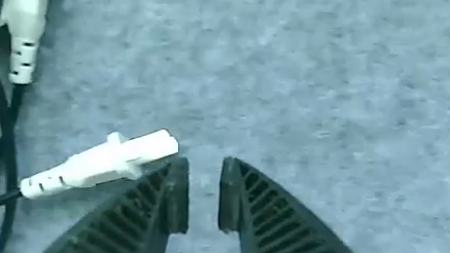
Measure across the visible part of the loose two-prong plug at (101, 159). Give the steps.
Actual span ≈ 5.2 cm
Endpoints: (41, 171), (177, 146)
Span in the image = √((177 − 41)² + (171 − 146)²) = 138 px
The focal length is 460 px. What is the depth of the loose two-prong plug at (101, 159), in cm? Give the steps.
Distance from the camera = focal length × actual span ÷ span in the image = 460 × 5.2 ÷ 138 = 17.3 cm
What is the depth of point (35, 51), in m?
0.167
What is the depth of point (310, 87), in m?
0.173
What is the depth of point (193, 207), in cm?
17.6
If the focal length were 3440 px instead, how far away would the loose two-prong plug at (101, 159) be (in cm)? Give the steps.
Distance from the camera = focal length × actual span ÷ span in the image = 3440 × 5.2 ÷ 138 = 129.6 cm
